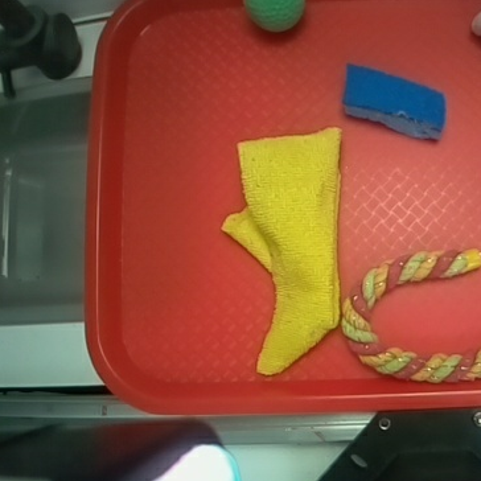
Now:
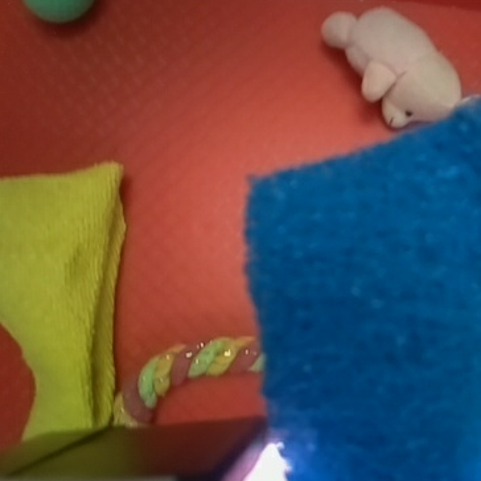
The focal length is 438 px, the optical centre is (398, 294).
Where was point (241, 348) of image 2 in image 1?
[439, 256]
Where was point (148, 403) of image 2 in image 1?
[369, 303]
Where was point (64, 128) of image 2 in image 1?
[287, 109]
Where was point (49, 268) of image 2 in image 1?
[306, 197]
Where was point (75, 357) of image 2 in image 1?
[325, 262]
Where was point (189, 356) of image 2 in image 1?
[401, 264]
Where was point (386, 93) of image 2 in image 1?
out of view
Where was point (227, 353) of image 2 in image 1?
[430, 260]
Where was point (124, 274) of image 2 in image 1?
[341, 212]
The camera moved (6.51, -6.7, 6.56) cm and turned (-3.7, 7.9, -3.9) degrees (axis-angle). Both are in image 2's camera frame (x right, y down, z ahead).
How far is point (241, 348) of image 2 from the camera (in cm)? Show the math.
Same point in image 1: (439, 256)
Lens distortion: small
Corrected for the turn = (439, 256) rotated by (3.7, -7.9, 3.9) degrees = (382, 228)
Shift in x = 382 - 241 = 141 px
Pixels from centre = 382 - 398 = -16 px
Depth = (focal length × move right - pixels from centre × move ahead) / shift = (438 × 6.51 - (-16) × 6.56) / 141 = (2851.38 - (-104.96)) / 141 = 2956.34 / 141 = 21.0 cm
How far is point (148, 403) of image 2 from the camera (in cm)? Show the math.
Same point in image 1: (369, 303)
Lens distortion: too large to triangulate
Estimated depth ≈ 20.5 cm
